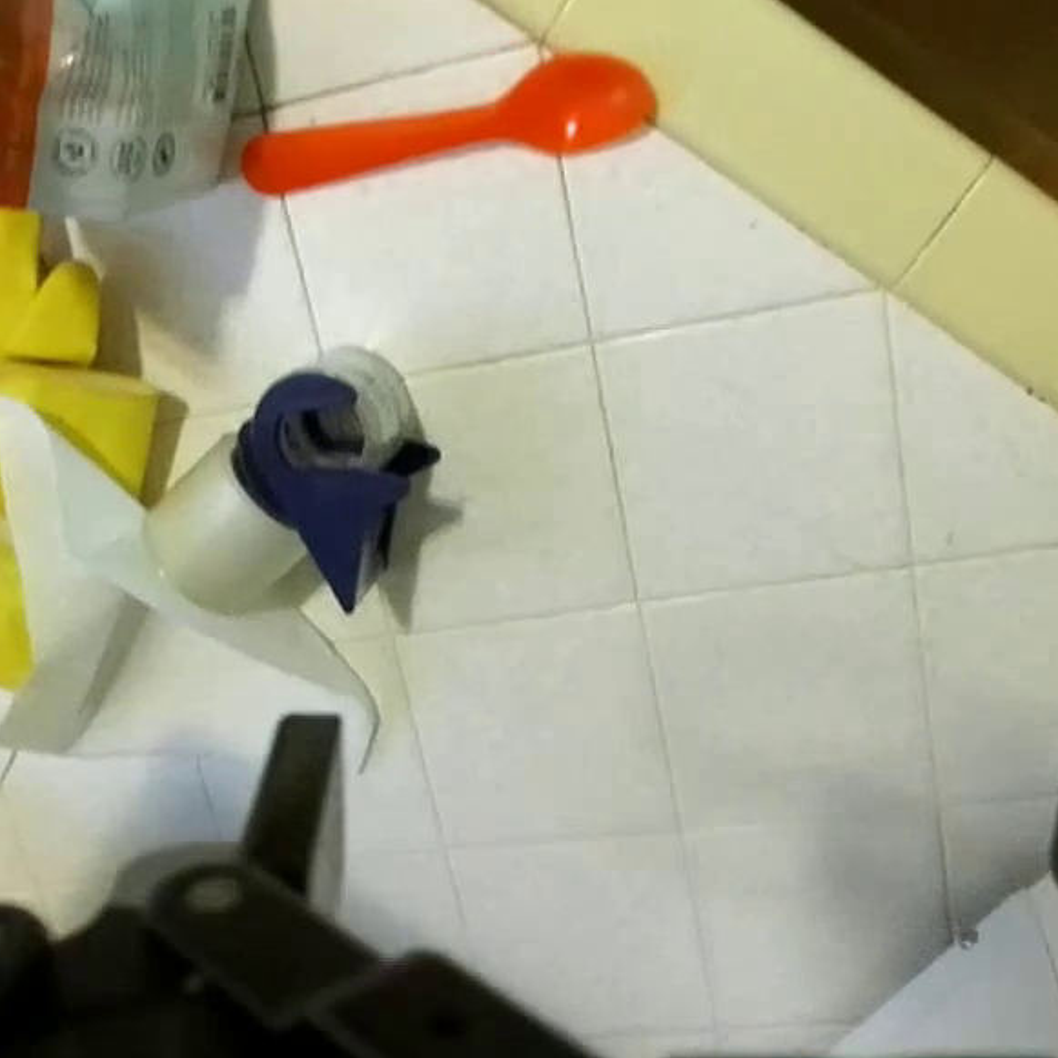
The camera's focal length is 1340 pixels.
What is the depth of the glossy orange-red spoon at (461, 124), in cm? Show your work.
True size ≈ 15.5 cm
Edge pixels: (243, 168), (651, 87)
Size in pixels = √((651 - 243)² + (168 - 87)²) = 416 px
Distance = focal length × true size / size in pixels = 1340 × 15.5 / 416 = 49.9 cm
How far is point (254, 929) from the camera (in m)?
0.11
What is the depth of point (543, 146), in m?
0.49
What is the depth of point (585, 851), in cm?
60.2
